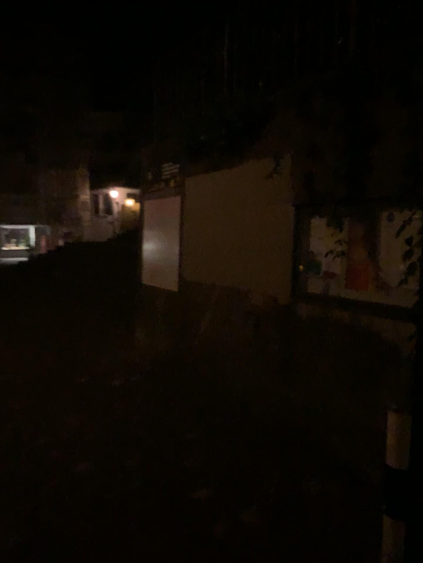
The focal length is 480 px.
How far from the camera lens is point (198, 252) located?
4.27m

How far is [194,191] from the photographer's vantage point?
14.3 feet

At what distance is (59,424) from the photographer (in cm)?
353

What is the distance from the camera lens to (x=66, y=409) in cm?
381

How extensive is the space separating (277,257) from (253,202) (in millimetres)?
499

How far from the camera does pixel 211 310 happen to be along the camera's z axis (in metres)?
4.06

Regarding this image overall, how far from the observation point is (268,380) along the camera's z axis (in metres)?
3.37

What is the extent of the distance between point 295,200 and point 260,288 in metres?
0.72

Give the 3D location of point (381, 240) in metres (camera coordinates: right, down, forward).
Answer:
(0.92, -0.19, 2.56)

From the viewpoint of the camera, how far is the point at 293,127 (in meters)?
2.91

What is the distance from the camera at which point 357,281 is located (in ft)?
8.87

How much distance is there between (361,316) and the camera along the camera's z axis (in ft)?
8.67

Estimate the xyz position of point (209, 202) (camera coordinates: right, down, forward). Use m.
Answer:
(-0.01, -0.63, 4.09)

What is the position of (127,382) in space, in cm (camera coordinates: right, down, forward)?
(-77, 100, 440)
